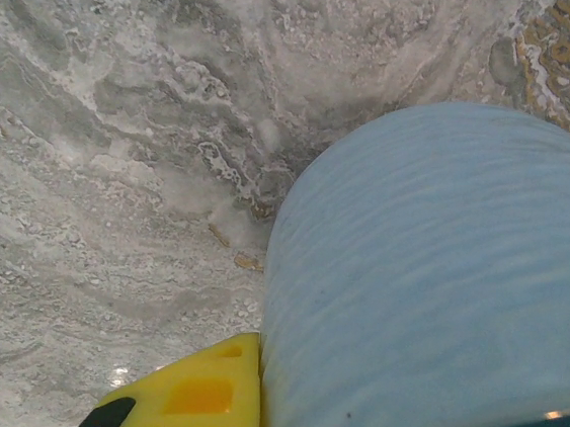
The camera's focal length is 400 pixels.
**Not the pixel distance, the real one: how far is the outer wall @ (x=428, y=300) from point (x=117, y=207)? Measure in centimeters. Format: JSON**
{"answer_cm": 10.4}

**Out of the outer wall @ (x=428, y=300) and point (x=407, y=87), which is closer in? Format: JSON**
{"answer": "outer wall @ (x=428, y=300)"}

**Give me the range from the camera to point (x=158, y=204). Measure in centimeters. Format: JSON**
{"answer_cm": 13.0}

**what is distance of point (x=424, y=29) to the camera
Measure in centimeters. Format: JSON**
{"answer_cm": 12.7}

